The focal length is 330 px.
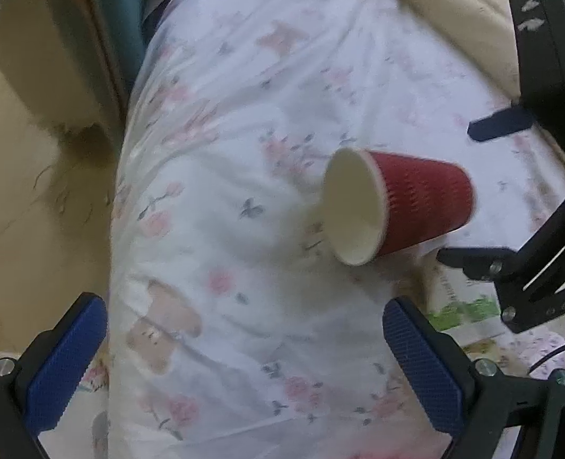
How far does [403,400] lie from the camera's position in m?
0.23

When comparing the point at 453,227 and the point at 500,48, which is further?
the point at 500,48

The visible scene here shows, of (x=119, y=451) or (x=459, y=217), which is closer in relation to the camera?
(x=119, y=451)

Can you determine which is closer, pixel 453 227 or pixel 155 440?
pixel 155 440

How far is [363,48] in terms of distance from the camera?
34.5 cm

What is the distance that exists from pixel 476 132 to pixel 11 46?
0.72 meters

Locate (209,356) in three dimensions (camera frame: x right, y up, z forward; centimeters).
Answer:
(-4.8, -8.8, 20.8)

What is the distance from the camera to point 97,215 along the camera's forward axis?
70.4 cm

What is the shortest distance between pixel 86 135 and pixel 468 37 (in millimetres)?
918

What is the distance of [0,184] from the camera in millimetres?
686

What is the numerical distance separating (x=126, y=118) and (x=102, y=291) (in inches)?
19.40

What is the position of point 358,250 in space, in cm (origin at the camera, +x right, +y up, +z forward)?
(5.4, -1.5, 22.8)

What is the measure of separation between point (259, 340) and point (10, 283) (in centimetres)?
77.8

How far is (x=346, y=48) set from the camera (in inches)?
13.31

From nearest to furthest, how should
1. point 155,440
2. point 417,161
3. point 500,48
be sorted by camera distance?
1. point 155,440
2. point 417,161
3. point 500,48

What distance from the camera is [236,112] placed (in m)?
0.28

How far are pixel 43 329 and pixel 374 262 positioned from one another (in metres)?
0.75

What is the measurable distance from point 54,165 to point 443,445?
99.2 cm

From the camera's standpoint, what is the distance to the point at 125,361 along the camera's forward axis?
20.5 cm

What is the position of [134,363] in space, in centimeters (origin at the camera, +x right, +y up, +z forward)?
(-10.2, -9.8, 20.2)

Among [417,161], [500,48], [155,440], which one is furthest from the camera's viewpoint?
[500,48]

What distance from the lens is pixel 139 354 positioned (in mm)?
203

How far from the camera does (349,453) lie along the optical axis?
208 mm
